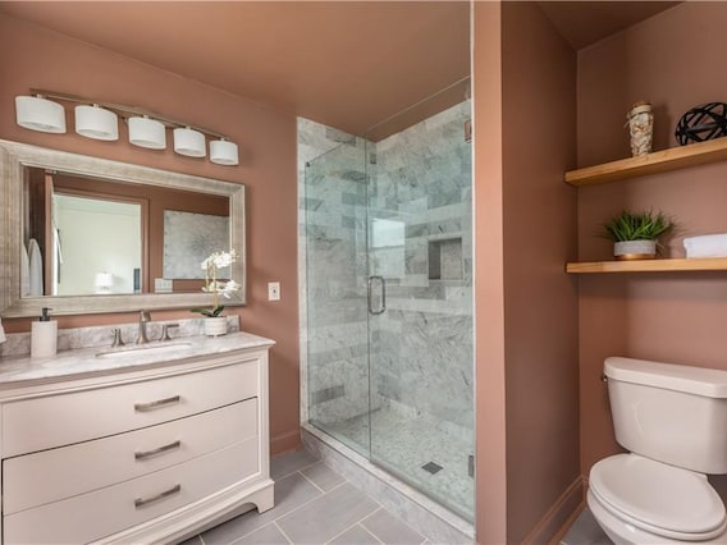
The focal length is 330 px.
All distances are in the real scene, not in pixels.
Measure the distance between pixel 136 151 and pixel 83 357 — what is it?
3.55 feet

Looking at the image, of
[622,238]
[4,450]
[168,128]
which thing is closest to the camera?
[4,450]

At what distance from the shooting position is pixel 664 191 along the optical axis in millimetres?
1510

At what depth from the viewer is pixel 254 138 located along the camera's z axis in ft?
7.47

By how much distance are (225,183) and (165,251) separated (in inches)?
21.2

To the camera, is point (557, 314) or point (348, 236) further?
point (348, 236)

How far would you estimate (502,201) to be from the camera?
48.8 inches

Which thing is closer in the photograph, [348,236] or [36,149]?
[36,149]

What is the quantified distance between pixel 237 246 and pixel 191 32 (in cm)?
112

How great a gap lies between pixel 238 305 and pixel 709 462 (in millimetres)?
2394

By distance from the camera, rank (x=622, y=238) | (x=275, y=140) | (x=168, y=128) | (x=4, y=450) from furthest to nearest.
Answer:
(x=275, y=140) > (x=168, y=128) > (x=622, y=238) > (x=4, y=450)

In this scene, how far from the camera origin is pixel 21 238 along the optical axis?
1572 millimetres

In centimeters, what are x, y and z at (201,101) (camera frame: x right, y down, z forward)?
(-97, -103, 207)

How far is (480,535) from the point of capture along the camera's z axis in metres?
1.31

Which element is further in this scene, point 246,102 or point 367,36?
point 246,102

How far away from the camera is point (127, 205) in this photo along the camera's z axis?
184 centimetres

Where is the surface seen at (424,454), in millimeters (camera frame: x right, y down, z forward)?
(379, 1120, 2036)

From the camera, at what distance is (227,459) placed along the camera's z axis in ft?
5.46

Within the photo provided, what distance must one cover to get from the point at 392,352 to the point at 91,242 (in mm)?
2045

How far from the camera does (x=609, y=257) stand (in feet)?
5.49

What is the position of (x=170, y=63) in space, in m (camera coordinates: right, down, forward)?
(-1.05, -1.14, 1.87)

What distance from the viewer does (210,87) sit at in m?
2.10

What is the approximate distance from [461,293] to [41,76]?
8.08ft
